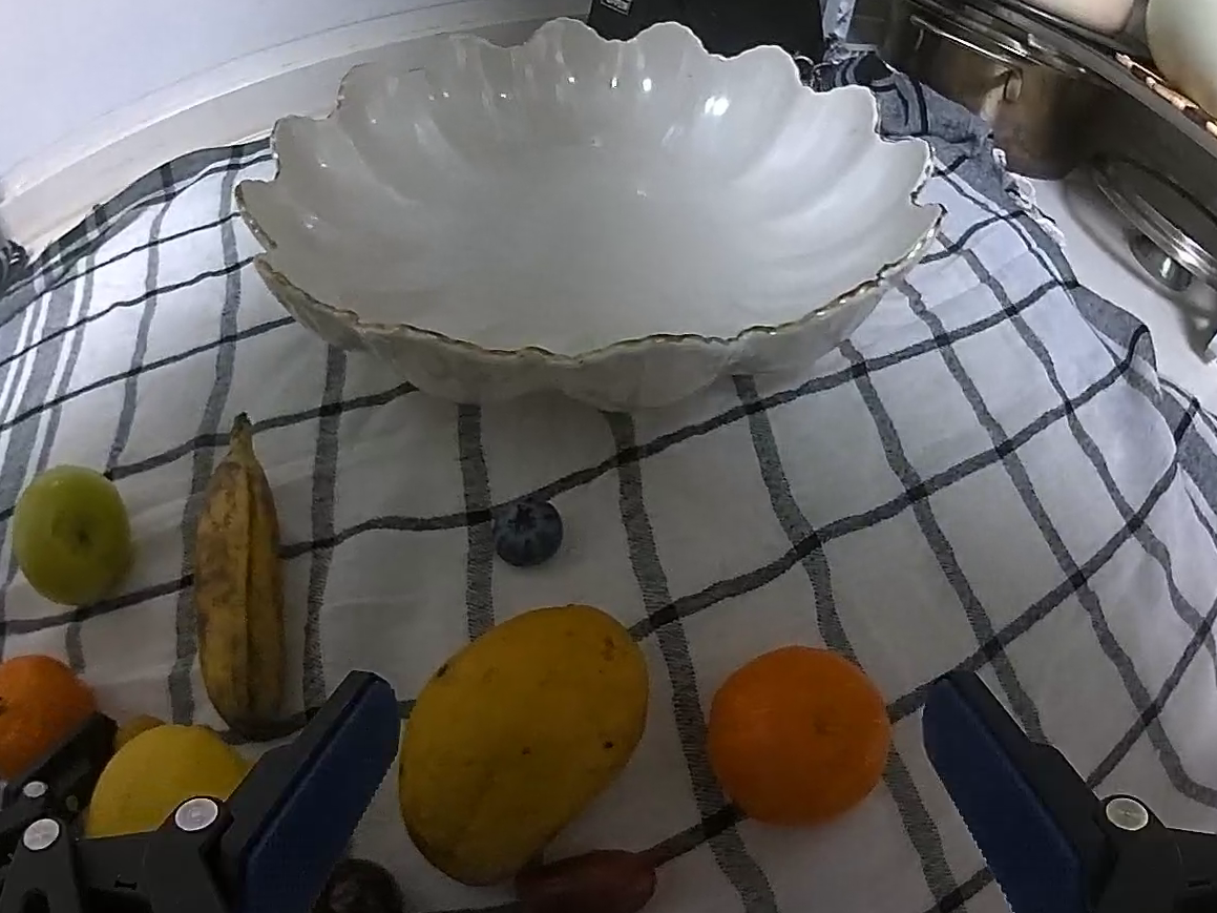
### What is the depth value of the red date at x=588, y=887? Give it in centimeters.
Around 13.1 centimeters.

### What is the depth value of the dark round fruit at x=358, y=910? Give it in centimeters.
Around 11.8 centimeters.

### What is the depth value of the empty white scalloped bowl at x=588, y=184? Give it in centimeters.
Around 30.3 centimeters.

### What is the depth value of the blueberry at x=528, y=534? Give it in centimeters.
Around 18.6 centimeters.

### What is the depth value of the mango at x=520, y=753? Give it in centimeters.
Around 13.2 centimeters.

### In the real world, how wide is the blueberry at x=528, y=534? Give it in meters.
Best guess: 0.022 meters.

